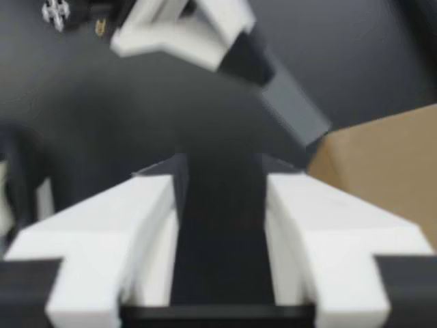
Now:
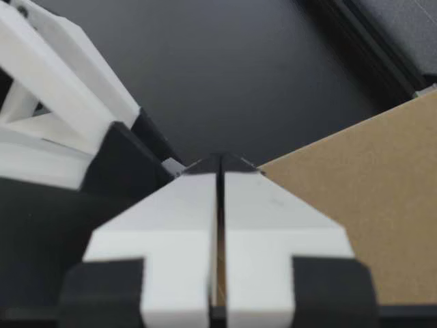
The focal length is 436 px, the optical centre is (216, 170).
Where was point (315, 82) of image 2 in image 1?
[405, 70]
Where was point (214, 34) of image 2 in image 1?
[336, 25]
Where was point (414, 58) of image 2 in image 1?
out of view
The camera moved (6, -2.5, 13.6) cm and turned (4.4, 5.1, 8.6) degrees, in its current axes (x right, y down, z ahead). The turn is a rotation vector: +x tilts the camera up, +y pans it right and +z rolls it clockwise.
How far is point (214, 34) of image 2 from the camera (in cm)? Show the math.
Match in image 1: (336, 25)
Lens distortion: small
With the camera's turn undone = (336, 25) rotated by (-4.4, -5.1, -8.6) degrees = (274, 51)
Parallax in x = 274 - 214 = 60 px
Pixels from centre = 274 - 216 = 58 px
Depth = (focal length * move right - pixels from centre * move ahead) / parallax = (436 * 6 - 58 * 13.6) / 60 = (2616 - 788.8) / 60 = 1827.2 / 60 = 30.5 cm
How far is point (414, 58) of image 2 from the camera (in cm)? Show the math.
Match in image 1: out of view, so can't triangulate
Depth: about 23.8 cm
